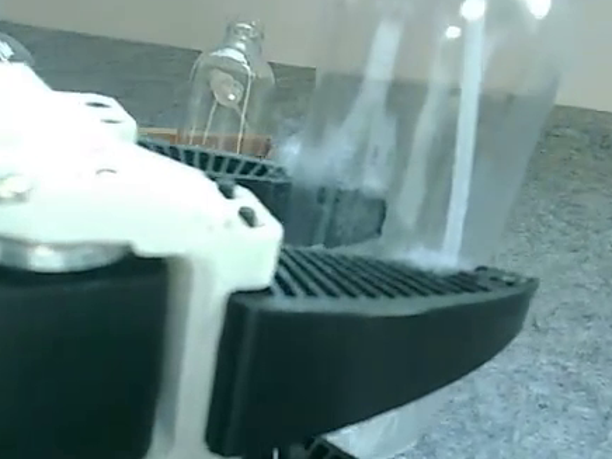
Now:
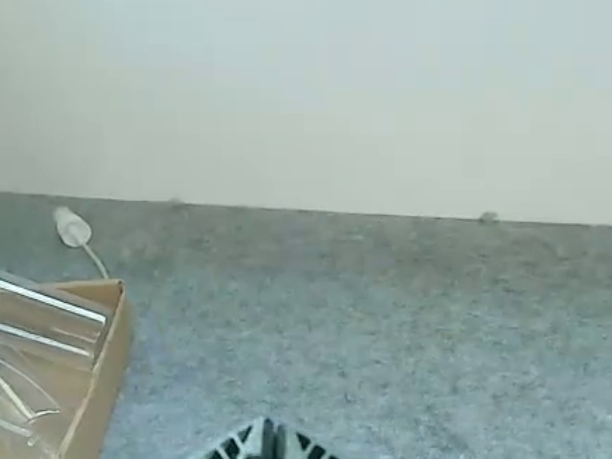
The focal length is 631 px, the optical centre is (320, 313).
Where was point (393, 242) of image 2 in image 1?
[611, 146]
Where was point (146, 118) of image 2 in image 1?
out of view
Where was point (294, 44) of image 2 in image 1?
out of view
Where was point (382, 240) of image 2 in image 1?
[596, 142]
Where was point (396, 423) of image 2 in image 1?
[603, 369]
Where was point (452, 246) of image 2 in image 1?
out of view
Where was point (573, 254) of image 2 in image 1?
out of view
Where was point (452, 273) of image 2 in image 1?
out of view
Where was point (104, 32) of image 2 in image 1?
out of view
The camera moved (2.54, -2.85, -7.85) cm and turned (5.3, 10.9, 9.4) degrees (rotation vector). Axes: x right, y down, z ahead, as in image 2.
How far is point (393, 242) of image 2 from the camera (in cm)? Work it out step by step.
In image 1: (611, 146)
Lens distortion: small
Without the rotation = (611, 146) rotated by (-5.3, -10.9, -9.4) degrees = (448, 183)
Disparity in y = 183 - 242 = -59 px
Pixels from centre = 183 - 313 = -130 px
Depth = (focal length * move down - pixels from centre * move ahead) / disparity = (631 * (-2.85) - (-130) * (-7.85)) / (-59) = (-1798.35 - 1020.5) / (-59) = -2818.85 / (-59) = 47.8 cm
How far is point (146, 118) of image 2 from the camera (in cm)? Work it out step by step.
In image 1: out of view, so can't triangulate
Estimated depth: about 50.6 cm
